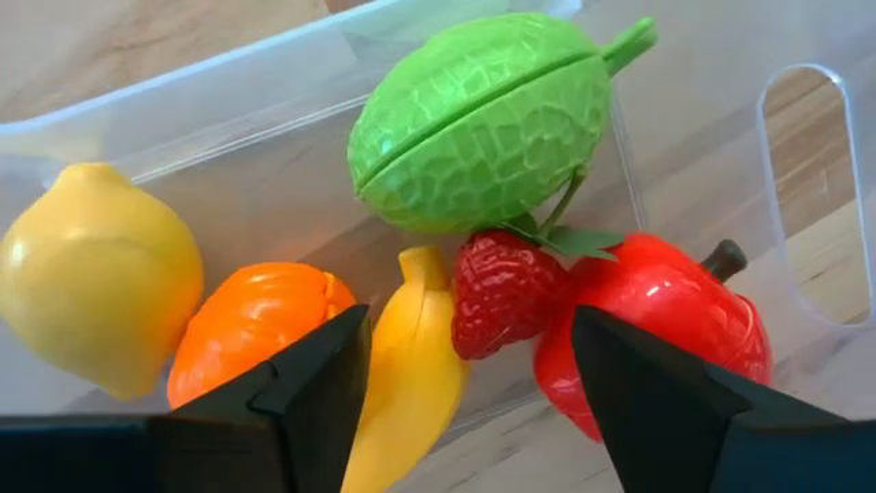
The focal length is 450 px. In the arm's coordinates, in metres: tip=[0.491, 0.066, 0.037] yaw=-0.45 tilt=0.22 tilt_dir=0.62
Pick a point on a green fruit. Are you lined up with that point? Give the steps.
Green fruit: pixel (478, 123)
Going straight down, the gripper lands at: (478, 321)
Gap right in the image ~ -0.003 m
Gap up in the image ~ 0.047 m
Image right, in the arm's axes = (cos(yaw), sin(yaw)) = (cos(-0.45), sin(-0.45)) = (0.900, -0.435)
Image up, in the arm's axes = (-sin(yaw), cos(yaw)) = (0.435, 0.900)
Move = gap right * image right + gap up * image up = -0.003 * (0.900, -0.435) + 0.047 * (0.435, 0.900) = (0.018, 0.044) m
Target = tip + move = (0.491, 0.066) + (0.018, 0.044) = (0.509, 0.110) m
Length of the move = sqrt(0.018**2 + 0.044**2) = 0.048 m
Lined up (within 0.02 m)? 0.048 >= 0.02, so no
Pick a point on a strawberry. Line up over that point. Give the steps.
Strawberry: pixel (507, 291)
Going straight down, the gripper lands at: (478, 321)
Gap right in the image ~ 0.006 m
Gap up in the image ~ 0.008 m
Image right, in the arm's axes = (cos(yaw), sin(yaw)) = (cos(-0.45), sin(-0.45)) = (0.900, -0.435)
Image up, in the arm's axes = (-sin(yaw), cos(yaw)) = (0.435, 0.900)
Move = gap right * image right + gap up * image up = 0.006 * (0.900, -0.435) + 0.008 * (0.435, 0.900) = (0.009, 0.005) m
Target = tip + move = (0.491, 0.066) + (0.009, 0.005) = (0.500, 0.071) m
Length of the move = sqrt(0.009**2 + 0.005**2) = 0.010 m
Lined up before the move (within 0.02 m)? 0.010 < 0.02, so yes
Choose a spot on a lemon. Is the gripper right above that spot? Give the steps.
Lemon: pixel (95, 274)
Going straight down, the gripper lands at: (478, 321)
Gap right in the image ~ -0.093 m
Gap up in the image ~ 0.014 m
Image right, in the arm's axes = (cos(yaw), sin(yaw)) = (cos(-0.45), sin(-0.45)) = (0.900, -0.435)
Image up, in the arm's axes = (-sin(yaw), cos(yaw)) = (0.435, 0.900)
Move = gap right * image right + gap up * image up = -0.093 * (0.900, -0.435) + 0.014 * (0.435, 0.900) = (-0.078, 0.053) m
Target = tip + move = (0.491, 0.066) + (-0.078, 0.053) = (0.413, 0.119) m
Length of the move = sqrt((-0.078)**2 + 0.053**2) = 0.094 m
Lined up (within 0.02 m)? 0.094 >= 0.02, so no
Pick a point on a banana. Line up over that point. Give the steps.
Banana: pixel (409, 377)
Going straight down, the gripper lands at: (478, 321)
Gap right in the image ~ -0.019 m
Gap up in the image ~ -0.017 m
Image right, in the arm's axes = (cos(yaw), sin(yaw)) = (cos(-0.45), sin(-0.45)) = (0.900, -0.435)
Image up, in the arm's axes = (-sin(yaw), cos(yaw)) = (0.435, 0.900)
Move = gap right * image right + gap up * image up = -0.019 * (0.900, -0.435) + (-0.017) * (0.435, 0.900) = (-0.024, -0.007) m
Target = tip + move = (0.491, 0.066) + (-0.024, -0.007) = (0.467, 0.059) m
Length of the move = sqrt((-0.024)**2 + (-0.007)**2) = 0.025 m
Lined up before the move (within 0.02 m)? 0.025 >= 0.02, so no
